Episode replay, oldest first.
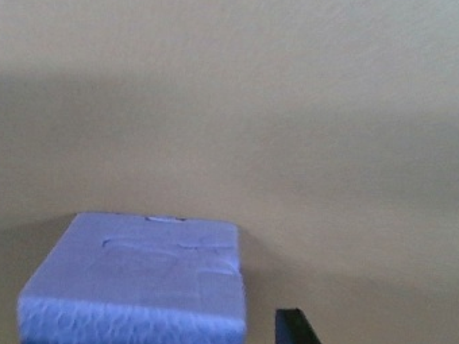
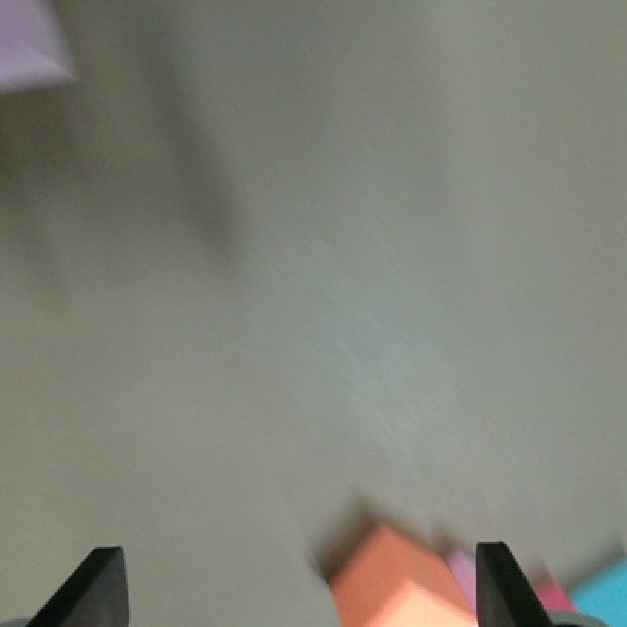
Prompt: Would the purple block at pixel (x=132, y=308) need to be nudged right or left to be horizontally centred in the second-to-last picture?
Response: Right

